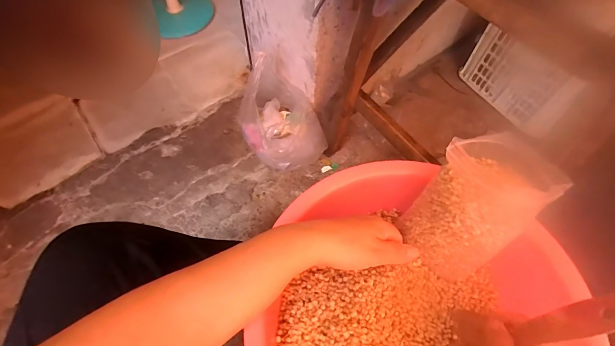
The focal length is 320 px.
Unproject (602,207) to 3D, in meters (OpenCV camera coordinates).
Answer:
(0.881, 0.102, 0.969)

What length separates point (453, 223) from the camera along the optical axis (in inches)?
12.13

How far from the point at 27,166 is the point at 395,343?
1149mm

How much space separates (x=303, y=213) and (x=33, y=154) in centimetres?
101.9

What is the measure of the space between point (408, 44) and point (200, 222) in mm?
819

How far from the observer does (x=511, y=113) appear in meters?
1.056

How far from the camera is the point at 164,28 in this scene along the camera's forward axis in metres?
1.145

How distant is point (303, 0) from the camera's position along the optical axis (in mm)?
667

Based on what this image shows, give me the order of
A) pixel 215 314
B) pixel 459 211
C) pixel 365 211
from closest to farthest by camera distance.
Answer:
pixel 215 314 < pixel 459 211 < pixel 365 211

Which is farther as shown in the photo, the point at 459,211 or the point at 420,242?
the point at 420,242

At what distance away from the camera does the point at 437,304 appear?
365 millimetres

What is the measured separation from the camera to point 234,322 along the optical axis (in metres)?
0.269

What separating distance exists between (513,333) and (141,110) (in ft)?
3.306

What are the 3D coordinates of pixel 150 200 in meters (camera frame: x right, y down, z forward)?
(-0.416, 0.073, 0.862)

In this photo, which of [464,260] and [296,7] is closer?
[464,260]

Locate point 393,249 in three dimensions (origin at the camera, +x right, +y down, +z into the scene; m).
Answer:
(0.085, 0.075, 0.320)

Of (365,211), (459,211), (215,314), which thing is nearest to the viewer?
(215,314)

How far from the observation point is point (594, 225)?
94.3 centimetres

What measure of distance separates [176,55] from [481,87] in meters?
1.020

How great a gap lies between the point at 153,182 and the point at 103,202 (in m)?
0.135

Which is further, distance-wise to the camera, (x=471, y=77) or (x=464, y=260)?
(x=471, y=77)

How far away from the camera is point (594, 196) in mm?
996

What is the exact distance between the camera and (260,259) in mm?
275
